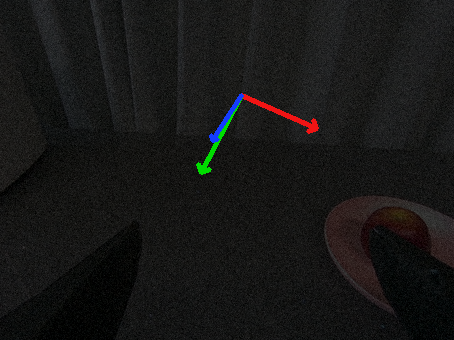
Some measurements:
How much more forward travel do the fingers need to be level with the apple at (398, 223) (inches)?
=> 7.8
